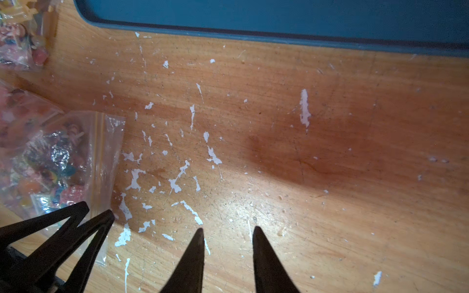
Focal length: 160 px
Based on the wrist camera, what up or down move of the end effector aligns it with the blue tray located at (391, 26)?
(a) down by 0.10 m
(b) up by 0.10 m
Answer: (b)
Would you say the ziploc bag located at (57, 169) is less than 0.1 m from the gripper's fingertips?
(a) No
(b) Yes
Answer: (a)
Compute the lateral displacement of the blue tray from the center of the fingertips.
(a) right by 0.11 m
(b) left by 0.11 m
Answer: (a)
Robot self-check: advance 0.041 m in gripper direction; still short of the blue tray?
(a) Yes
(b) No
Answer: (a)
